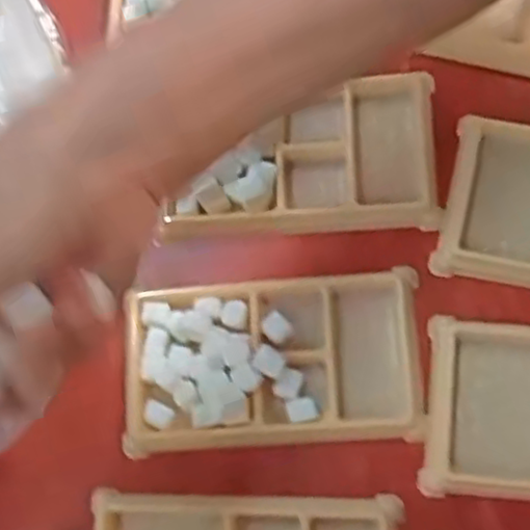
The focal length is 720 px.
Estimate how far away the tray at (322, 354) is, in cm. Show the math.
Opposite edges: (125, 373), (419, 354)
Physical size ≈ 13.4 cm
Apparent size = √((419 − 125)² + (373 − 354)²) = 295 px
Depth = focal length × physical size ÷ apparent size = 720 × 13.4 ÷ 295 = 32.7 cm
